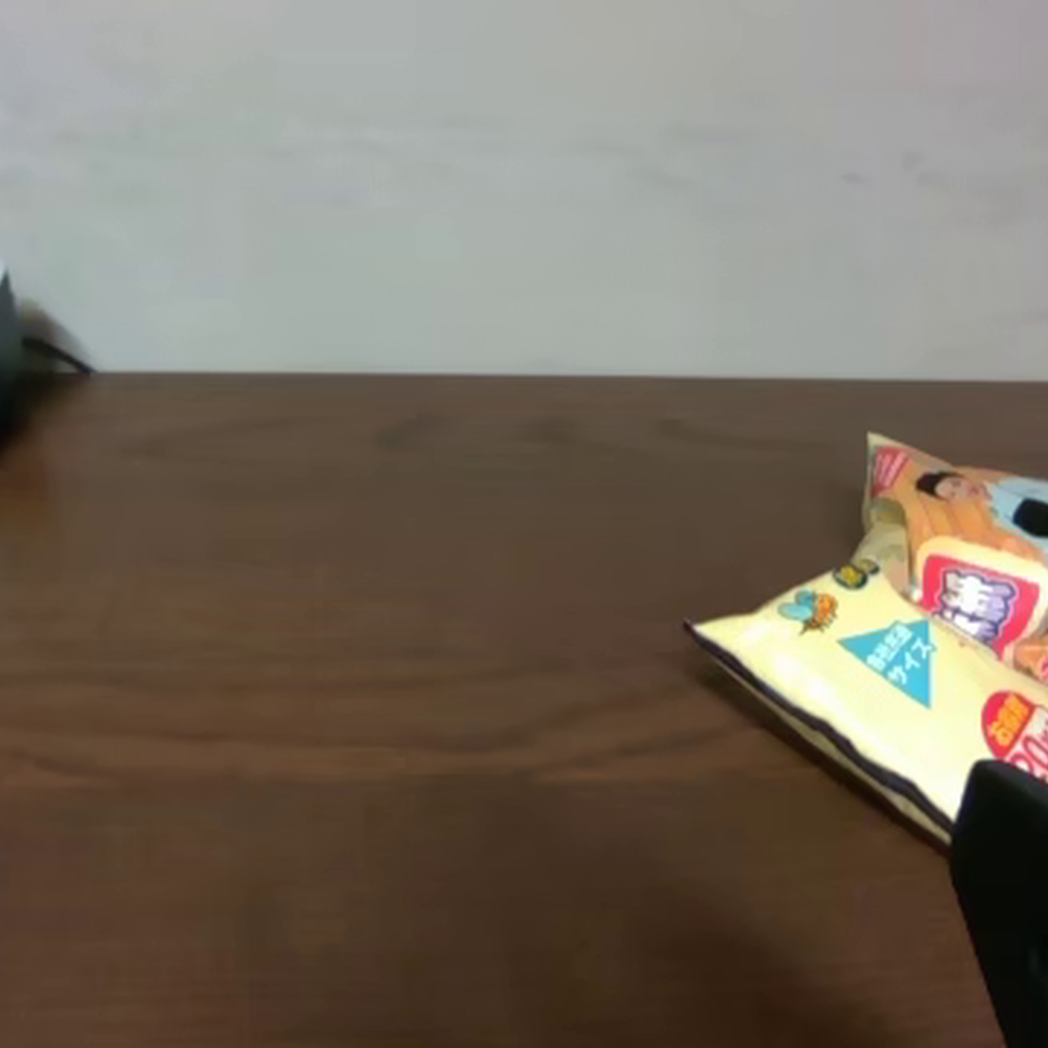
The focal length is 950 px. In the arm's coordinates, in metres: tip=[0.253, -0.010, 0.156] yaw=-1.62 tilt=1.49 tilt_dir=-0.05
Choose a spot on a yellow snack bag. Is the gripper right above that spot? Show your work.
Yellow snack bag: at (938, 659)
Going straight down, the gripper lands: below the image
Offset right in the image ≈ 0.160 m
Offset up in the image ≈ 0.183 m
Image right, in the arm's axes = (cos(yaw), sin(yaw)) = (cos(-1.62), sin(-1.62)) = (-0.049, -0.999)
Image up, in the arm's axes = (-sin(yaw), cos(yaw)) = (0.999, -0.049)
Move = offset right × image right + offset up × image up = 0.160 × (-0.049, -0.999) + 0.183 × (0.999, -0.049) = (0.175, -0.169) m
Target = tip + move = (0.253, -0.010) + (0.175, -0.169) = (0.428, -0.179) m
Length of the move = √(0.175² + (-0.169)²) = 0.243 m
Lined up (within 0.02 m)? 0.243 ≥ 0.02, so no
